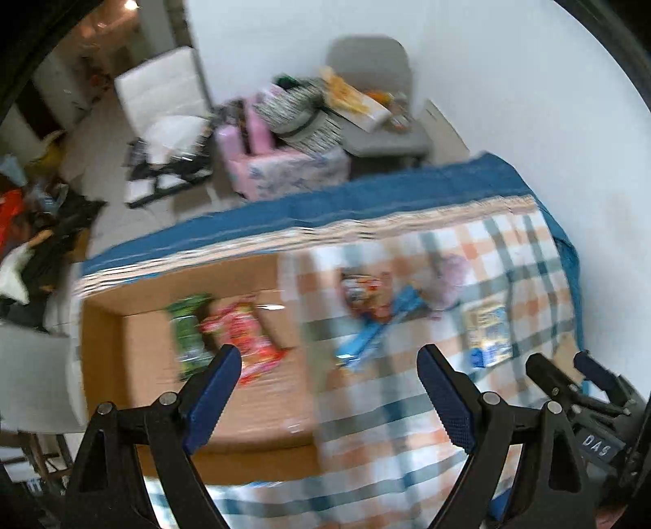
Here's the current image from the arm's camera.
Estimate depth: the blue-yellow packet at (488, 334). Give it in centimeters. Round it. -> Around 35cm
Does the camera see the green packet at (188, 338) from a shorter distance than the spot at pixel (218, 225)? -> Yes
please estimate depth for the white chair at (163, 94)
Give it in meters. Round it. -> Around 0.69m
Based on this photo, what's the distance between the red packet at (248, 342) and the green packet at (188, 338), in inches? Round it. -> Around 3in
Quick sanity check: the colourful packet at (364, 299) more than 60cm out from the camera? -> No
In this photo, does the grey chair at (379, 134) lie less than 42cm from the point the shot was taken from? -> No
